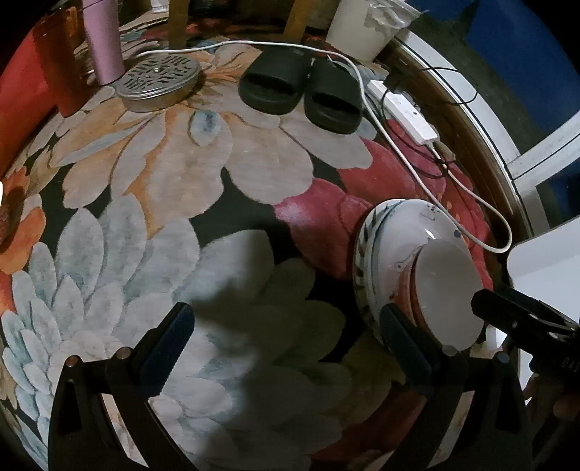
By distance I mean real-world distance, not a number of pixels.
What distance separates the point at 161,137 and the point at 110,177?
0.084 m

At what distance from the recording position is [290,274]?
22.4 cm

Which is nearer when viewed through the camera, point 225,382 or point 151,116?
point 225,382

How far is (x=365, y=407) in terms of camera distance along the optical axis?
7.37 inches

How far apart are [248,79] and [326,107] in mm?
128

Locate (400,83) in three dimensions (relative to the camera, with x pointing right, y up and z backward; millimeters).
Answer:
(239, 340, -348)

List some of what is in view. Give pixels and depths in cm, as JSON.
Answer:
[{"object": "floral rug", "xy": [181, 174], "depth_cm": 22.4}]

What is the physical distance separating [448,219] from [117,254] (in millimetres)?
399

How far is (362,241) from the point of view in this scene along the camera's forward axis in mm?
219

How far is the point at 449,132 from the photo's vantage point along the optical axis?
1.409ft

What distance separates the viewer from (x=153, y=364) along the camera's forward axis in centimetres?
6.5

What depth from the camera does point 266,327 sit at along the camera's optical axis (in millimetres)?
202

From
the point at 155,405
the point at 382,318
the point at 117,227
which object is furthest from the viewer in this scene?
the point at 117,227

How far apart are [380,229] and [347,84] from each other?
10.40 inches

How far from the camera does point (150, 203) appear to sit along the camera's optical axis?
20.5 cm

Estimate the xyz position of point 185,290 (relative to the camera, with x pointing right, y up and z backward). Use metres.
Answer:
(-0.099, -0.046, -0.192)

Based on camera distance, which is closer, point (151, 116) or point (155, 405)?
point (155, 405)

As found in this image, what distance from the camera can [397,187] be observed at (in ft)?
1.015
